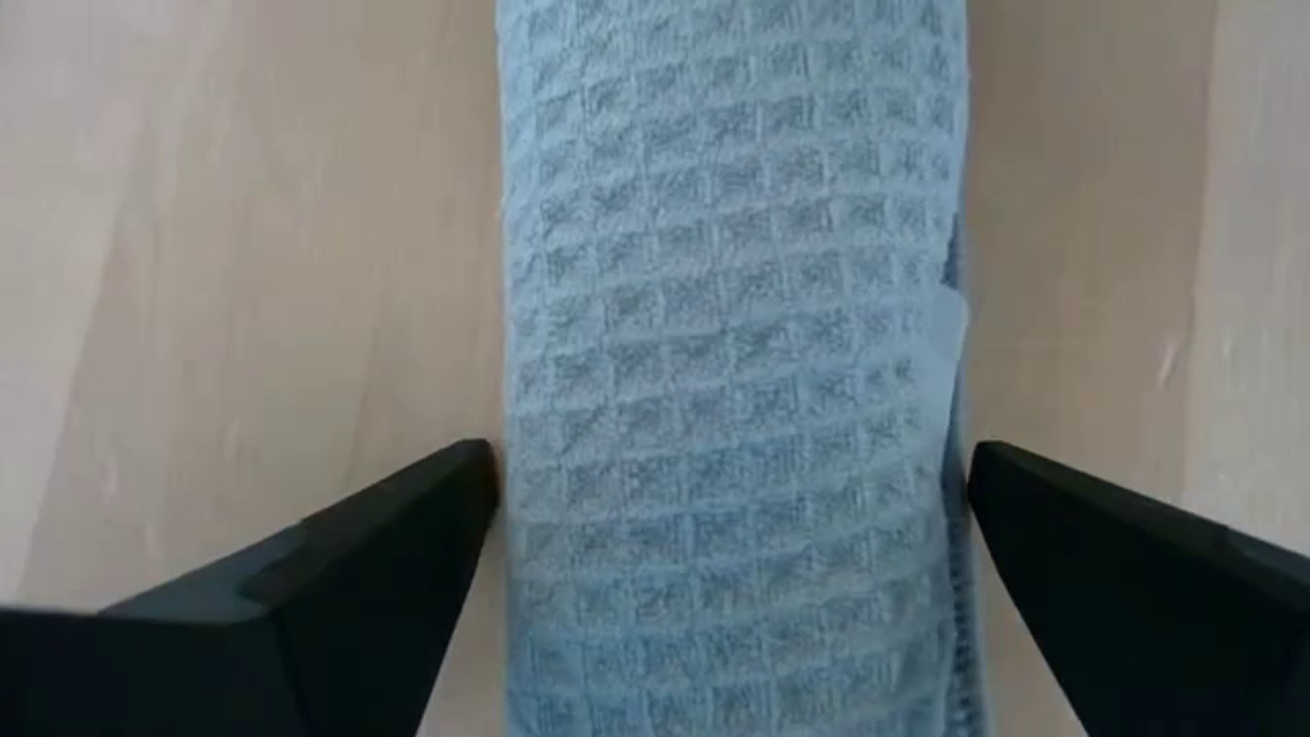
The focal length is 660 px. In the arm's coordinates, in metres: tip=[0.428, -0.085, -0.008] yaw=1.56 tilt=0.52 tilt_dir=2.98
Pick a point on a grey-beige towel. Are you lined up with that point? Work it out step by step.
Grey-beige towel: pixel (727, 369)
Where the gripper would land: (716, 478)
Error right in the image ≈ -0.002 m
Error up in the image ≈ 0.015 m
Image right, in the arm's axes = (cos(yaw), sin(yaw)) = (cos(1.56), sin(1.56)) = (0.011, 1.000)
Image up, in the arm's axes = (-sin(yaw), cos(yaw)) = (-1.000, 0.011)
Move = error right · image right + error up · image up = -0.002 · (0.011, 1.000) + 0.015 · (-1.000, 0.011) = (-0.015, -0.002) m
Goal = tip + move = (0.428, -0.085) + (-0.015, -0.002) = (0.413, -0.087) m
Distance to move = √((-0.015)² + (-0.002)²) = 0.015 m
Lined up (within 0.02 m)? 0.015 < 0.02, so yes
